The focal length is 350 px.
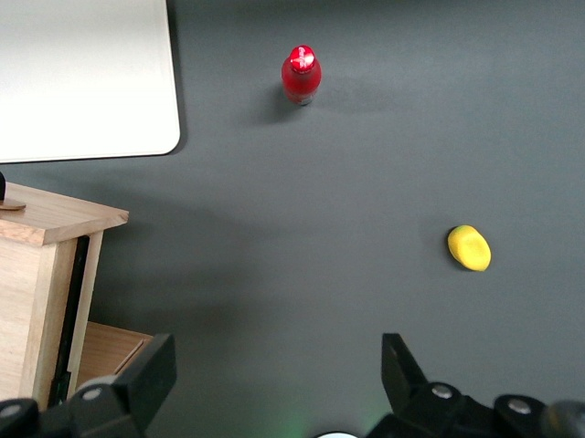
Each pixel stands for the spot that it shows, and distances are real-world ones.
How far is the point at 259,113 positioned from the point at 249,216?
0.171 m

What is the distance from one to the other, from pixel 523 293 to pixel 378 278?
266mm

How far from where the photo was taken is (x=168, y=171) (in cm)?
58.4

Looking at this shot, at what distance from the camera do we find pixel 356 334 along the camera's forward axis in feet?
2.091

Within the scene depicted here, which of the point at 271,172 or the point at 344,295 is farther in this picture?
the point at 344,295

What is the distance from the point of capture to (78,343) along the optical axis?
1.359 feet

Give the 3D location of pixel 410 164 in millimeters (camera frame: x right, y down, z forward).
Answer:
(191, -92, 588)

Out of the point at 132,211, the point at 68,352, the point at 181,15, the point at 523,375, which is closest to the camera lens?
the point at 68,352

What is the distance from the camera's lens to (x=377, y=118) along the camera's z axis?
1.886 feet

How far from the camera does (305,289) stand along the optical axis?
0.622 metres

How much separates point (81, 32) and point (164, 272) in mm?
406

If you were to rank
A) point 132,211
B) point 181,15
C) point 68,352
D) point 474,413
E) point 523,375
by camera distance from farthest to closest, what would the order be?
point 523,375, point 132,211, point 181,15, point 68,352, point 474,413

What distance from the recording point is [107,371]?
1.731 ft

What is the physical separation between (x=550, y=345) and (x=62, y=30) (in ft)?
3.267

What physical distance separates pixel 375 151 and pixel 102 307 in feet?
1.797

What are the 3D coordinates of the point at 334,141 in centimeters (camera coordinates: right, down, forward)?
(6.1, -12.8, 58.0)

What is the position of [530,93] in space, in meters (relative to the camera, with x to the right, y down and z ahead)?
(0.384, -0.207, 0.572)

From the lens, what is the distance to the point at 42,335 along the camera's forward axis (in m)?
0.340

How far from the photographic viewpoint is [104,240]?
23.68 inches

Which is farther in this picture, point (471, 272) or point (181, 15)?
point (471, 272)

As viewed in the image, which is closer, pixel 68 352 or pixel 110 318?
pixel 68 352

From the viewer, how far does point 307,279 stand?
0.619 meters

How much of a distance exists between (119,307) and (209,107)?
15.20 inches
